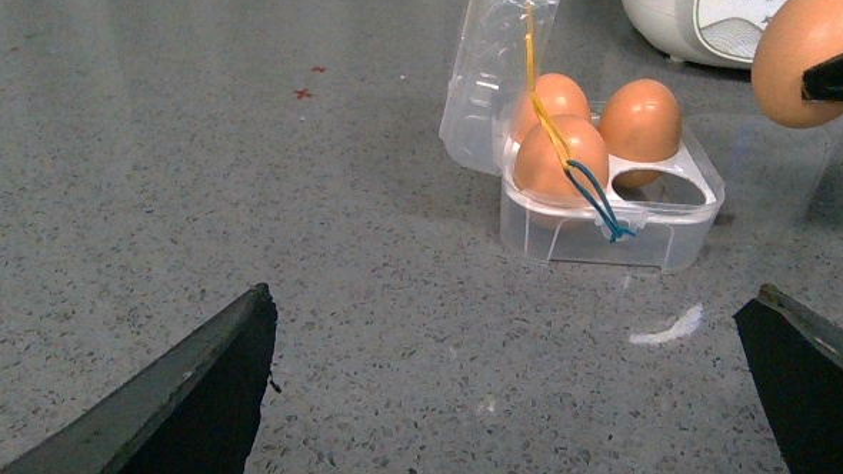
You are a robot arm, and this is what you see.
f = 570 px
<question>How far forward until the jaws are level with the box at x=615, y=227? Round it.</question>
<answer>12 cm.</answer>
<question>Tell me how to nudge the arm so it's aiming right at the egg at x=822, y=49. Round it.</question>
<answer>Right by 13 cm, up by 1 cm.</answer>
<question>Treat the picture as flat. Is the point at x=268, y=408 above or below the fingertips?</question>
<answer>Below.</answer>
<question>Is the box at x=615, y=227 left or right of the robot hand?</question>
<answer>Right.</answer>
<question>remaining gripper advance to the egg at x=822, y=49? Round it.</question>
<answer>14 cm.</answer>
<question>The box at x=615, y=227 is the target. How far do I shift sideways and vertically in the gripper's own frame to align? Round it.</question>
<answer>Right by 6 cm, down by 6 cm.</answer>
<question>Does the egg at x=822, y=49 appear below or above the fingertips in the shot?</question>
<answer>Above.</answer>
